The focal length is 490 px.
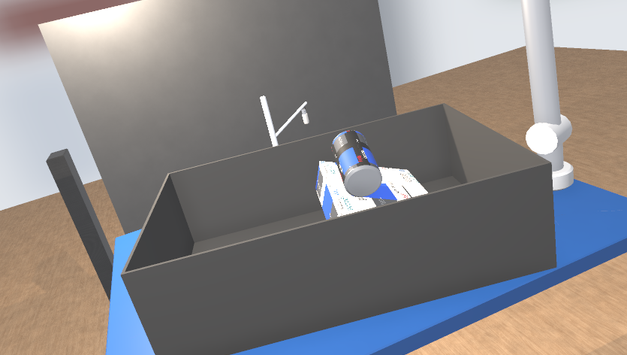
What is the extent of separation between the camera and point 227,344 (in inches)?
27.98

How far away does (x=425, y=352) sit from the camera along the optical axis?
1.915 m

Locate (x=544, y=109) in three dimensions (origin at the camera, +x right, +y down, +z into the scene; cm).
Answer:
(42.1, -12.4, 90.1)

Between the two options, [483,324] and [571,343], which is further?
[483,324]

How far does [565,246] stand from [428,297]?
0.797 ft

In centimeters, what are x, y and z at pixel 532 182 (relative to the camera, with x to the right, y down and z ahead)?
(30.2, 0.7, 67.9)

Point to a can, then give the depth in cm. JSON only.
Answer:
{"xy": [356, 164], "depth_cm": 81.8}

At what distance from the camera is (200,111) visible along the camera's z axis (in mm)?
1425

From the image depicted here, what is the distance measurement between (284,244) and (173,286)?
16.2 centimetres

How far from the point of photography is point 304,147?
1.036 metres

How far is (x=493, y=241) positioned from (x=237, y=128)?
3.088 feet

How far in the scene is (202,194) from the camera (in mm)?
1045

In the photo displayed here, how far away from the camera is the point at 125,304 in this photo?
91.4 cm

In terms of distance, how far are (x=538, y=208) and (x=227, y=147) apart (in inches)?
38.76

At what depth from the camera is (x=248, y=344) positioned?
0.715 meters

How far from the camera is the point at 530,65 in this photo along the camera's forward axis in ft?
2.909

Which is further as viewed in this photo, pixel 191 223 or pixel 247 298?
pixel 191 223

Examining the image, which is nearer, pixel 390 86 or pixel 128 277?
pixel 128 277
